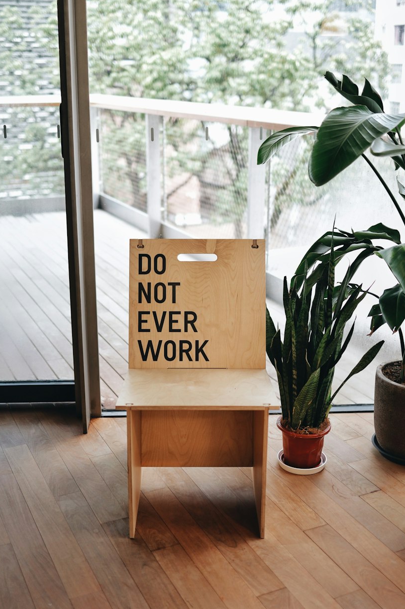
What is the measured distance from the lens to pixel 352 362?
311 centimetres

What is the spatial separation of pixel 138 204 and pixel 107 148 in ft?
1.75

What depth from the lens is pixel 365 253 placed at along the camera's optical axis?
7.54 ft

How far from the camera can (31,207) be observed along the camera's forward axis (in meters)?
2.78

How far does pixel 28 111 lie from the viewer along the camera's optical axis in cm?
266

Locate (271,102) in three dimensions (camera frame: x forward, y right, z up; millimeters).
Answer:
(7718, 757, 2206)

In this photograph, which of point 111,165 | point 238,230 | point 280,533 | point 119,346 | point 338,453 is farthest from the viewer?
point 111,165

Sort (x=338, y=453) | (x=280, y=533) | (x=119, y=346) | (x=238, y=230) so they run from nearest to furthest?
(x=280, y=533), (x=338, y=453), (x=119, y=346), (x=238, y=230)

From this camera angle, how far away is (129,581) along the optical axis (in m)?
1.91

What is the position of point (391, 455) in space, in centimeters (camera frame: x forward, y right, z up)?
(252, 67, -53)

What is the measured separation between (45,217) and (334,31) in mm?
3889

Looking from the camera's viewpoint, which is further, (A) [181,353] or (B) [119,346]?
(B) [119,346]

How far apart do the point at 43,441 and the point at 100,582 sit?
0.84 m

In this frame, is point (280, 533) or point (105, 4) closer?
point (280, 533)

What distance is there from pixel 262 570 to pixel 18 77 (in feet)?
6.24

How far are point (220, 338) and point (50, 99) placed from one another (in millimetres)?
1153

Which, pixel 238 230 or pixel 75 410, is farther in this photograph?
pixel 238 230

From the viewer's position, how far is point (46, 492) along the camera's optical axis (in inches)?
91.6

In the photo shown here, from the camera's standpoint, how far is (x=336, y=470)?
2464mm

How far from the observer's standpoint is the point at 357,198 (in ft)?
9.82

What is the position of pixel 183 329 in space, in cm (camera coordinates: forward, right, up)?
(222, -6, -8)

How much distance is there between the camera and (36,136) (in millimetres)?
2685

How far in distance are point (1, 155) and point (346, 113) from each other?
1.46 metres
